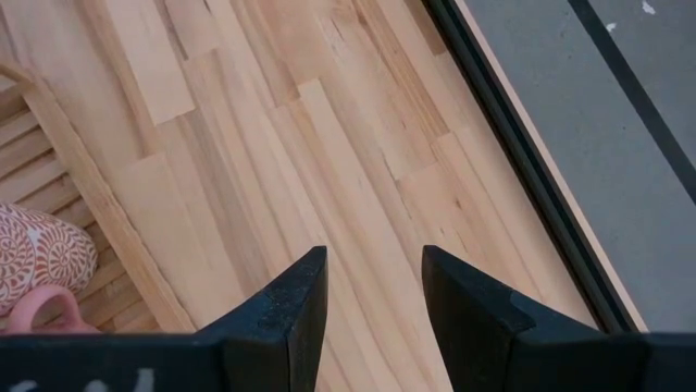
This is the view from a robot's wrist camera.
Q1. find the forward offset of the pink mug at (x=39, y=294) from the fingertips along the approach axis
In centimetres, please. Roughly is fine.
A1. About 10 centimetres.

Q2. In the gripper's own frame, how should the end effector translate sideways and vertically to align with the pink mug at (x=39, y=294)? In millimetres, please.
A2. Left 215 millimetres, then down 86 millimetres.

